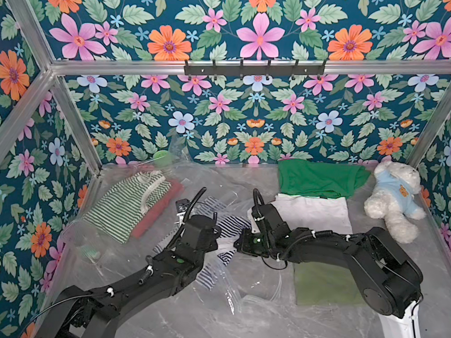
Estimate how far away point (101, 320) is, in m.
0.442
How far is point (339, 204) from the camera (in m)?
1.089
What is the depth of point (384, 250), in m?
0.572
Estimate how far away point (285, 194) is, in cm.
112.0
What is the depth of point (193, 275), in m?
0.677
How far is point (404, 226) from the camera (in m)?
0.974
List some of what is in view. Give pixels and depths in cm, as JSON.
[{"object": "green white striped garment", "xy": [117, 212], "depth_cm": 103.9}, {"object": "red garment", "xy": [161, 202], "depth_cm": 106.2}]
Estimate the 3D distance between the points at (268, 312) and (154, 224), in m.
0.446
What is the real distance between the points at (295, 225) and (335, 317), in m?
0.301
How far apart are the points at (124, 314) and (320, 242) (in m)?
0.389
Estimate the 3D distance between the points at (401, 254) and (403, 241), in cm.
44.9
